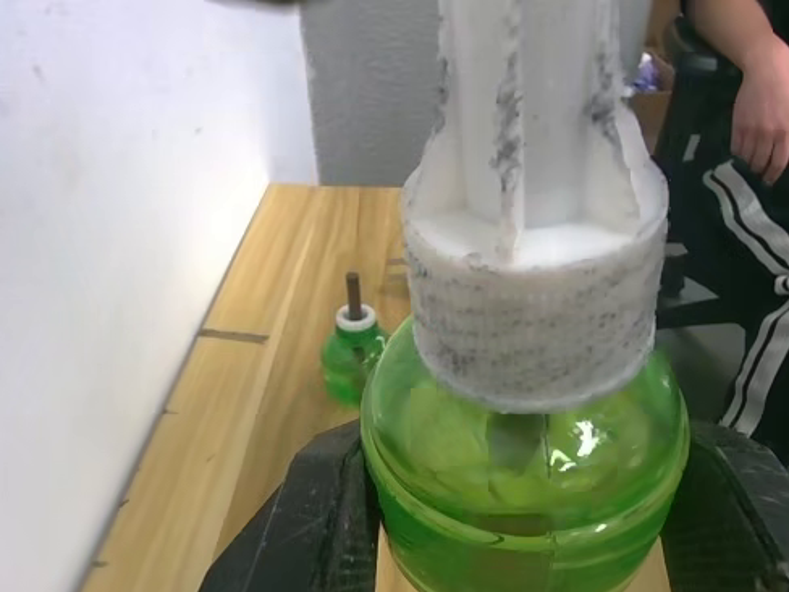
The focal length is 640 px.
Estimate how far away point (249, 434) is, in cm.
35.2
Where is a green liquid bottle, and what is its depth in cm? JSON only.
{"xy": [521, 518], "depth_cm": 7.1}
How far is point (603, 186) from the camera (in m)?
0.06
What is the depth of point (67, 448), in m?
0.28
